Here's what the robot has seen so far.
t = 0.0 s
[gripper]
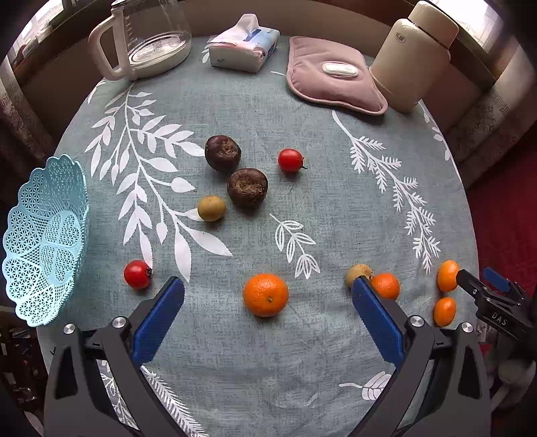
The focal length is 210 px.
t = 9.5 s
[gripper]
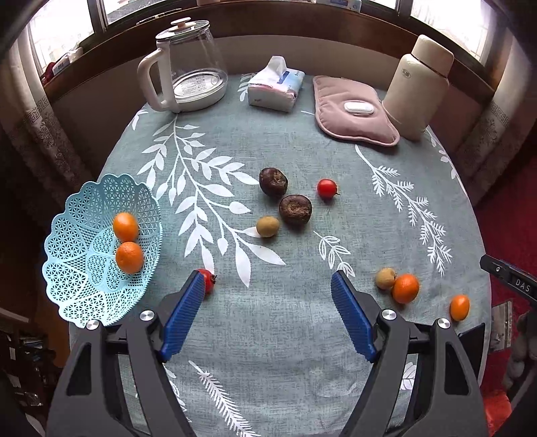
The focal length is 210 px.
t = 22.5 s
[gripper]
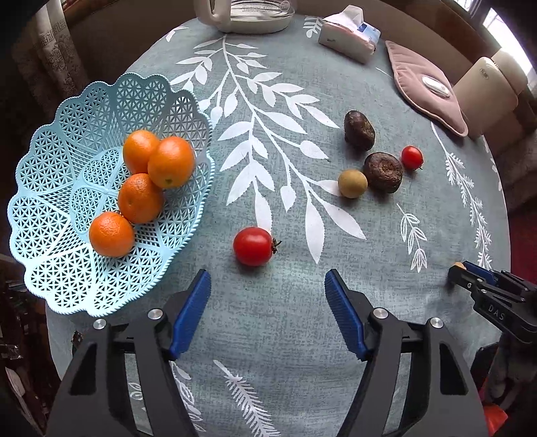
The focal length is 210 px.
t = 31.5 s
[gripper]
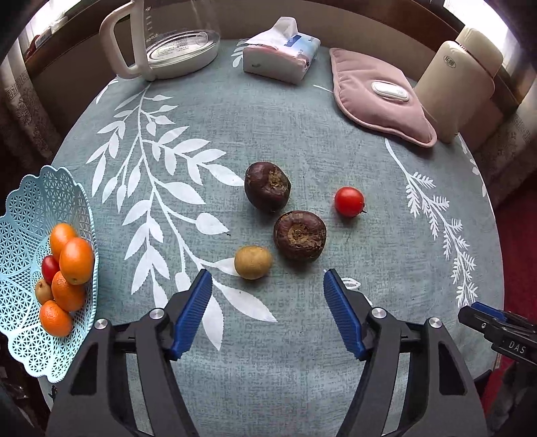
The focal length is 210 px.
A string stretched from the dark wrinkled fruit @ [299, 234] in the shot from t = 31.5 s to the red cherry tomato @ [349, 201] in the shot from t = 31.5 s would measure 5.6 centimeters.
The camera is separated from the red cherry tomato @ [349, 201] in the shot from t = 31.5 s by 16.9 centimeters.
